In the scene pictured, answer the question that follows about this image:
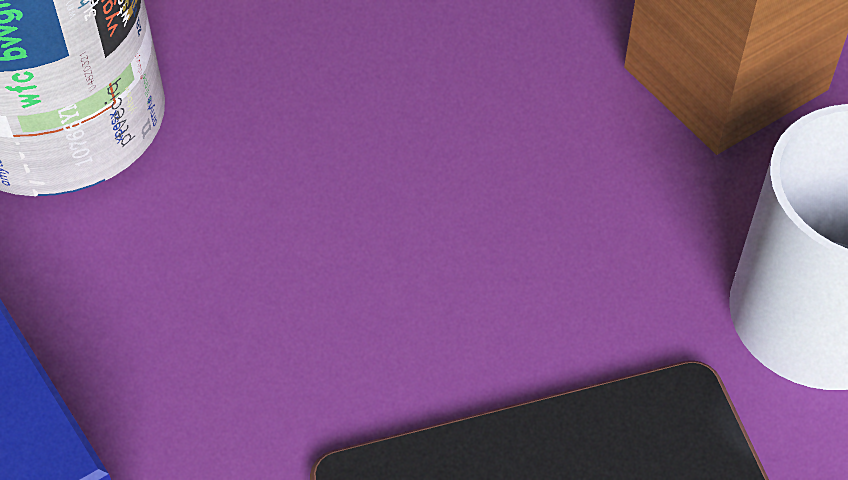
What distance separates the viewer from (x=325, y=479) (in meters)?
0.47

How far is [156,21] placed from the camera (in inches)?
23.90

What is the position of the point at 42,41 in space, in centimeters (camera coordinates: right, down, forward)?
(-13.0, -6.7, 48.1)

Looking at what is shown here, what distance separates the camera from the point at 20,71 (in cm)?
48.8

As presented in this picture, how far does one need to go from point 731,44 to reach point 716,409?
13.4 centimetres

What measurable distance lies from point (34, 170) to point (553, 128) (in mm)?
203

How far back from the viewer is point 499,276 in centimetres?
52.8

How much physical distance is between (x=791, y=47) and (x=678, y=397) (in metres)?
0.14

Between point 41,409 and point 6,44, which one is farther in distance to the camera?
point 6,44

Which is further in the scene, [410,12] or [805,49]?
[410,12]

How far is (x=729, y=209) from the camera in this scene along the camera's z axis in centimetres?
54.7

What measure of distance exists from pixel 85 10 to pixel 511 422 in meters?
0.20

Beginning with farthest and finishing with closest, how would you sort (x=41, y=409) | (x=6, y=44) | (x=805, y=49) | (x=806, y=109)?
(x=806, y=109), (x=805, y=49), (x=6, y=44), (x=41, y=409)

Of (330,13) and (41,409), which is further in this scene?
(330,13)

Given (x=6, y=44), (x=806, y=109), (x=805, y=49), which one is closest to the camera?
(x=6, y=44)

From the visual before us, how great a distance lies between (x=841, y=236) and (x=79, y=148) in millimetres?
286

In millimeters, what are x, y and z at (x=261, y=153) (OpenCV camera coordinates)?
(-65, -34, 564)

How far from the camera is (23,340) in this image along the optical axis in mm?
442

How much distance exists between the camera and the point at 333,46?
1.963 ft

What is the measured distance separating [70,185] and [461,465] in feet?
0.62

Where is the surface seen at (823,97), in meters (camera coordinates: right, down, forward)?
(0.164, -0.059, 0.581)

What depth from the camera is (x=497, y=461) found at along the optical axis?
0.47 metres

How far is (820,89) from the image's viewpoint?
57.6 centimetres
